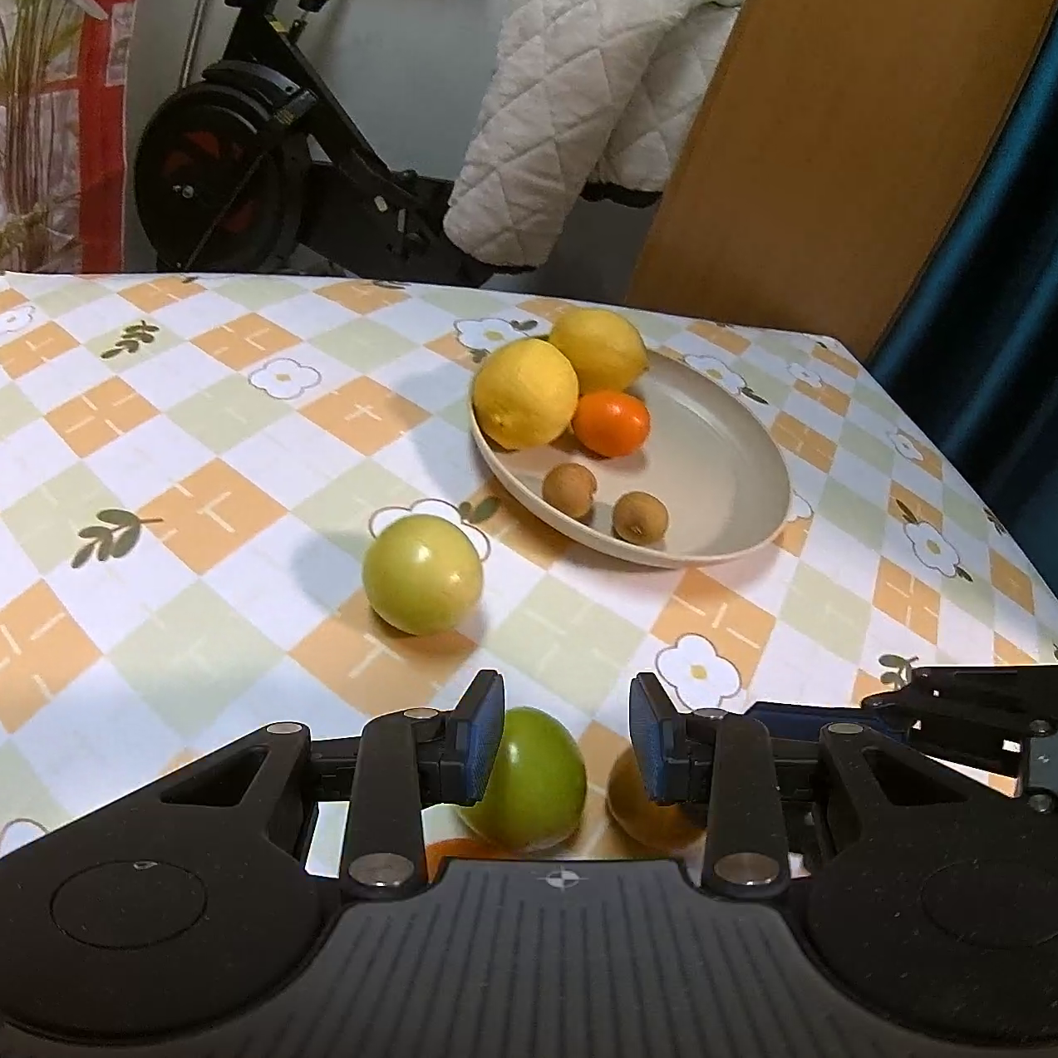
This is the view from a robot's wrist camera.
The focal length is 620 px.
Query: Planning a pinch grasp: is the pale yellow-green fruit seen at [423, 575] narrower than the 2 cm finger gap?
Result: No.
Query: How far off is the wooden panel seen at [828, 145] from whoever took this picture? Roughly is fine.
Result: 53 cm.
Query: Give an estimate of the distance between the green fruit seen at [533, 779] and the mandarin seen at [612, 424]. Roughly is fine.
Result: 21 cm.
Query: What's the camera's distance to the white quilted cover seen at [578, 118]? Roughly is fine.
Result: 66 cm.
